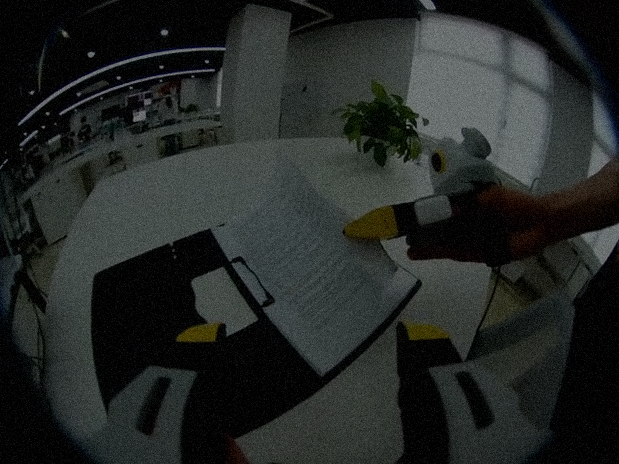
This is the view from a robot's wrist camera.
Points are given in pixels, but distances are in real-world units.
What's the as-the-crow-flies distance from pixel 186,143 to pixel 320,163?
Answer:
roughly 4.60 m
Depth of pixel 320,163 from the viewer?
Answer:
I'd say 0.76 m.
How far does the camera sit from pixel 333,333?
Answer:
I'd estimate 0.21 m.
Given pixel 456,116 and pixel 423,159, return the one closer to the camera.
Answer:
Pixel 423,159, I think.
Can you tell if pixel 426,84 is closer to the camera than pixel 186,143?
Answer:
Yes
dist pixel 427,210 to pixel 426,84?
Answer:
That's roughly 2.57 m.
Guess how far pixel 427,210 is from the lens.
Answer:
It's about 0.15 m away.
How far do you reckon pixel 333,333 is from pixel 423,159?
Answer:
I get 1.56 m.
